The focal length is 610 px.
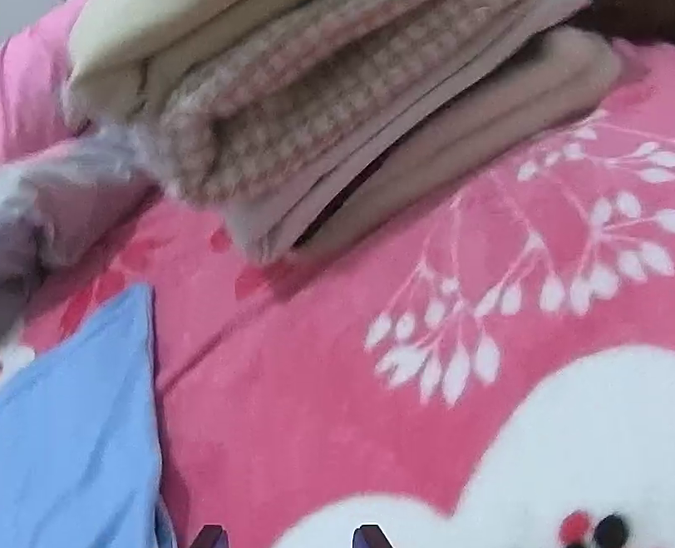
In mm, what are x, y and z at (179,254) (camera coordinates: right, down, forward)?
(-126, -18, 496)

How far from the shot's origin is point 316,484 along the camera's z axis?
22.8 centimetres

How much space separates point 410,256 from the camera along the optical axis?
319 mm

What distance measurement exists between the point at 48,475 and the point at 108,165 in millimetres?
362

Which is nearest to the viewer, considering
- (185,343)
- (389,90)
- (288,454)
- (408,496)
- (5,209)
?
(408,496)

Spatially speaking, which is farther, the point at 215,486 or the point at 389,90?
the point at 389,90

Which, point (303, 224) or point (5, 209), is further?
point (5, 209)

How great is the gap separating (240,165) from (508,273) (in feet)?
0.463

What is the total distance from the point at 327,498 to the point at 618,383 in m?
0.113

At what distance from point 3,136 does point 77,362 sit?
34.4cm

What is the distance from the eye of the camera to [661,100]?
318 mm

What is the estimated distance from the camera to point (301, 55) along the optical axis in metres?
0.299

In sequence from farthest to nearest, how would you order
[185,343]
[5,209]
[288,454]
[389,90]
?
[5,209] → [185,343] → [389,90] → [288,454]

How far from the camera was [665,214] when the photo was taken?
249 millimetres

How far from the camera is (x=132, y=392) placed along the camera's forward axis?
340mm

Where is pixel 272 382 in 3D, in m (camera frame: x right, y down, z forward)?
(-0.031, 0.051, 0.295)

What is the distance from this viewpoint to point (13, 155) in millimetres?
620

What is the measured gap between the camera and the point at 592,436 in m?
0.185

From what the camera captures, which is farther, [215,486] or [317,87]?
[317,87]

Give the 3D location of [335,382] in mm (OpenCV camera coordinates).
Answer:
(-1, 47, 272)

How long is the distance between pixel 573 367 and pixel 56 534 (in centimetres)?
25.6

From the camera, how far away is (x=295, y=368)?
29.3 centimetres
